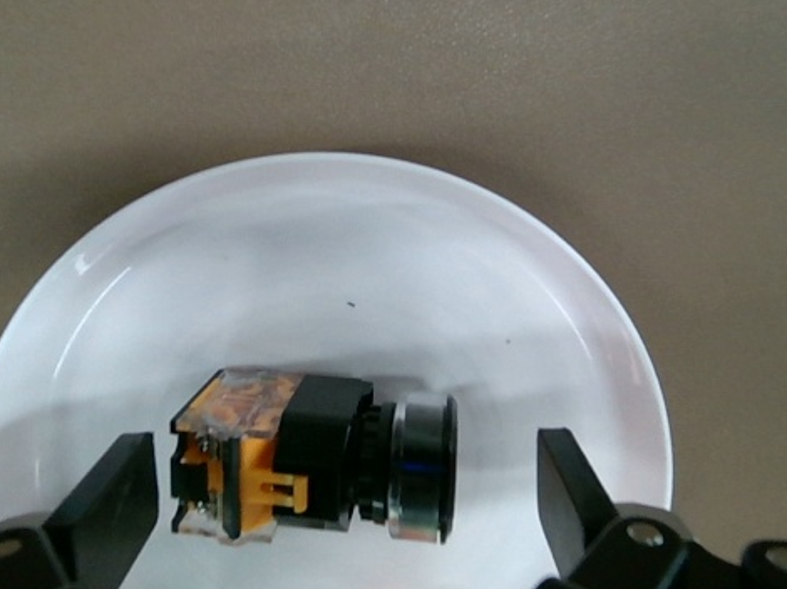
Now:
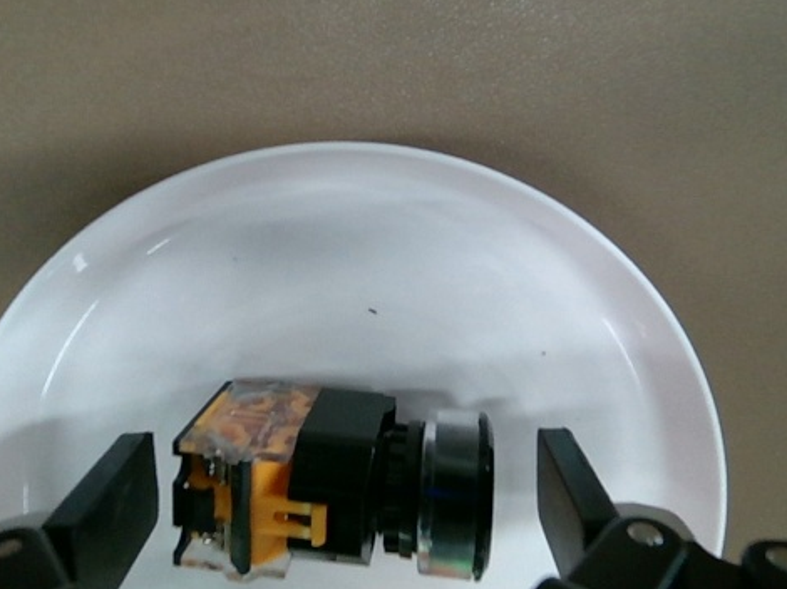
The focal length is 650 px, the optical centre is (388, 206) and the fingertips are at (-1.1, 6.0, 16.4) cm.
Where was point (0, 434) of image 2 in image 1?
[15, 418]
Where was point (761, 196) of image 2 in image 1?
[706, 196]
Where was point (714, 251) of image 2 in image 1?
[663, 248]
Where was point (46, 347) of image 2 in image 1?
[54, 340]
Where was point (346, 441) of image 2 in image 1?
[325, 421]
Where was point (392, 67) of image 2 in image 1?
[366, 83]
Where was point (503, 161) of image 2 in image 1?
[468, 167]
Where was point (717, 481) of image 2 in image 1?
[664, 455]
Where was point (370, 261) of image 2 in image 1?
[349, 259]
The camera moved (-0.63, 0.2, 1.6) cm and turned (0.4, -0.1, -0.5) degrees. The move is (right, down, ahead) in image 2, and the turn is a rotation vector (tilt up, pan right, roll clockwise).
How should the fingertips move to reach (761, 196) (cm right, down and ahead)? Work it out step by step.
Same point in image 1: (706, 196)
Lens distortion: small
With the camera's turn undone = (706, 196) rotated by (-0.4, 0.1, 0.5) degrees = (707, 203)
Disparity in x = 707 - 761 = -54 px
Pixels from centre = 707 - 388 = 319 px
Depth = (focal length * move right - pixels from centre * move ahead) / disparity = (650 * (-0.63) - 319 * 1.6) / (-54) = (-409.5 - 510.4) / (-54) = -919.9 / (-54) = 17.0 cm
Right of the camera = (x - centre x) * depth / focal length = (761 - 388) * 17.0 / 650 = 9.8 cm
Down from the camera = (y - centre y) * depth / focal length = (196 - 206) * 17.0 / 650 = -0.3 cm
From the fingertips = (right, down, depth) - fingertips = (9.8, -0.3, 17.0) - (-1.1, 6.0, 16.4) = (10.9, -6.3, 0.6) cm
Between the fingers? no
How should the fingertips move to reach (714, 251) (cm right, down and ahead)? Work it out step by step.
Same point in image 1: (663, 248)
Lens distortion: small
With the camera's turn undone = (663, 248) rotated by (-0.4, 0.1, 0.5) degrees = (664, 255)
Disparity in x = 664 - 714 = -50 px
Pixels from centre = 664 - 388 = 276 px
Depth = (focal length * move right - pixels from centre * move ahead) / disparity = (650 * (-0.63) - 276 * 1.6) / (-50) = (-409.5 - 441.6) / (-50) = -851.1 / (-50) = 17.0 cm
Right of the camera = (x - centre x) * depth / focal length = (714 - 388) * 17.0 / 650 = 8.5 cm
Down from the camera = (y - centre y) * depth / focal length = (251 - 206) * 17.0 / 650 = 1.2 cm
From the fingertips = (right, down, depth) - fingertips = (8.5, 1.2, 17.0) - (-1.1, 6.0, 16.4) = (9.6, -4.8, 0.6) cm
Between the fingers? no
